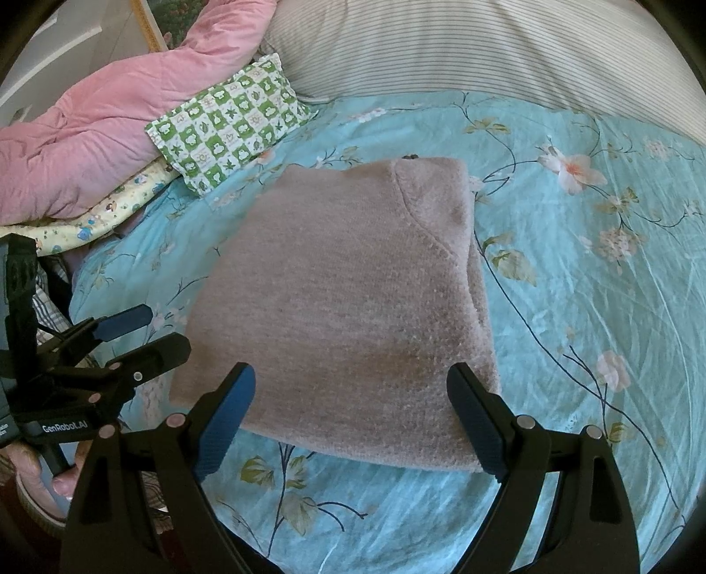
Does the camera see the spot at pixel (420, 319) at a greater distance than the checked green pillow located at (230, 124)? (Y/N)

N

Which is closest to the camera between the spot at pixel (131, 371) and the spot at pixel (156, 300)?

the spot at pixel (131, 371)

Can you tell how far the spot at pixel (403, 405) is from the camera (millimeters)? No need to be exact.

128 mm

